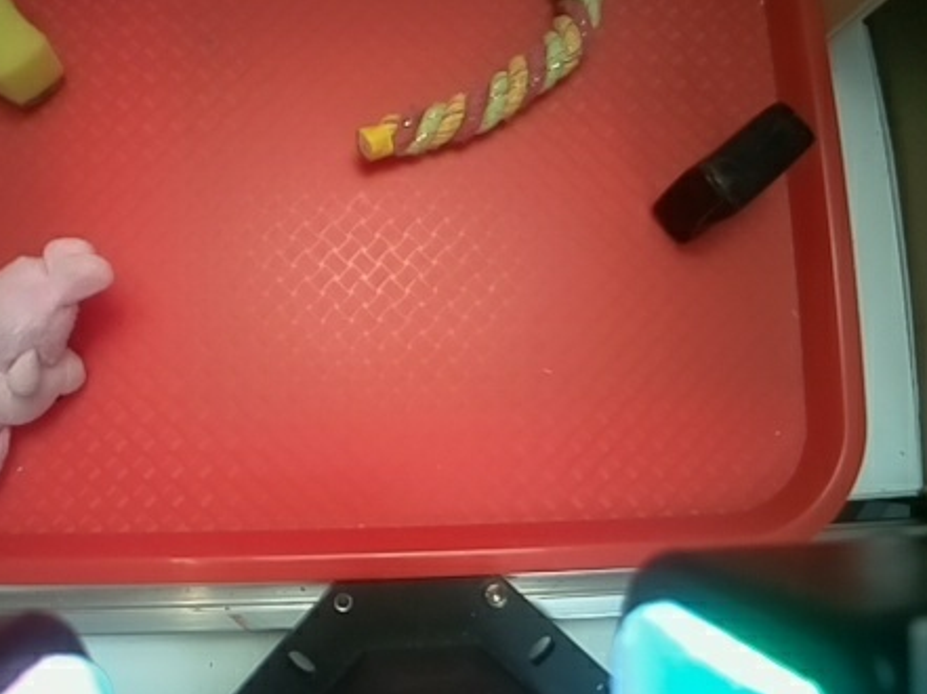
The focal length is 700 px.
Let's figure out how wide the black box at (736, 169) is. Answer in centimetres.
2.4 centimeters
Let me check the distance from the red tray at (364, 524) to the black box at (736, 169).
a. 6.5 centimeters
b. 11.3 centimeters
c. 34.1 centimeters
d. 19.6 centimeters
d. 19.6 centimeters
